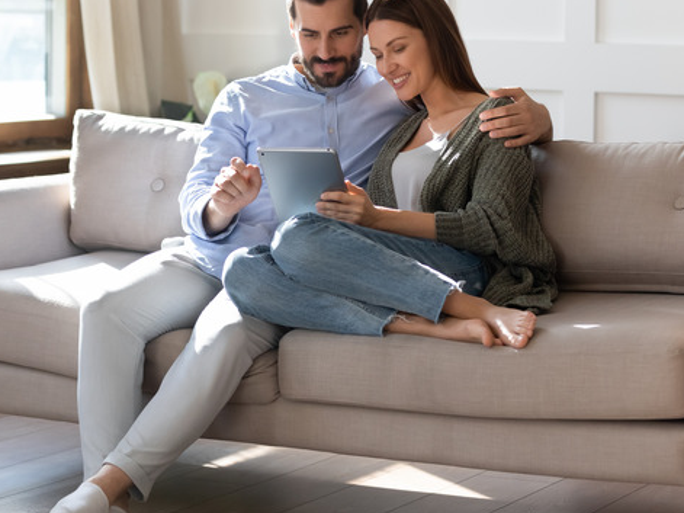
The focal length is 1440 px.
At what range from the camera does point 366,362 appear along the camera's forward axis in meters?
2.54

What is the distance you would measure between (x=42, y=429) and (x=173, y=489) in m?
0.64

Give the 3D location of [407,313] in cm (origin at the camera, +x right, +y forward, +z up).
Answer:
(12, 256, -10)

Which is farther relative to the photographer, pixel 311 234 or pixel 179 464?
pixel 179 464

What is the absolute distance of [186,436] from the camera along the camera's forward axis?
2.58 m

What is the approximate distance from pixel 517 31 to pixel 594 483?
1.73 metres

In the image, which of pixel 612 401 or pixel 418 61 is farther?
pixel 418 61

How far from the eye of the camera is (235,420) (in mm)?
2701

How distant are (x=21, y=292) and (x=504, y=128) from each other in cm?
106

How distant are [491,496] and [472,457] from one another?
20.1 inches

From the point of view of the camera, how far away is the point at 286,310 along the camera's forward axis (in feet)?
8.58

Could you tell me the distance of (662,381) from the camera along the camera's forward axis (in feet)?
7.63

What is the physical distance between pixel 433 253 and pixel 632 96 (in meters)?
1.71

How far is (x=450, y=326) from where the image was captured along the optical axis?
2.50 m

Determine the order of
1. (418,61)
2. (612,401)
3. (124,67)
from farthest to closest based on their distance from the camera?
(124,67), (418,61), (612,401)

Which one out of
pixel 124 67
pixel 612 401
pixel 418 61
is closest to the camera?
pixel 612 401

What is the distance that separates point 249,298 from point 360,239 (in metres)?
0.24

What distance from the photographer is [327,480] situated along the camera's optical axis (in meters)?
3.12

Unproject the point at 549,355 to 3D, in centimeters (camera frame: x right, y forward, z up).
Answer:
(35, 240, -16)

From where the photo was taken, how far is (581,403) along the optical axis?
238 centimetres

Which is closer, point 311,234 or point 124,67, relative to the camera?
point 311,234

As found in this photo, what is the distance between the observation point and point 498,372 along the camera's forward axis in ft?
7.96

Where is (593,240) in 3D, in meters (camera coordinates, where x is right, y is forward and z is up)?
(0.50, 2.83, 0.03)
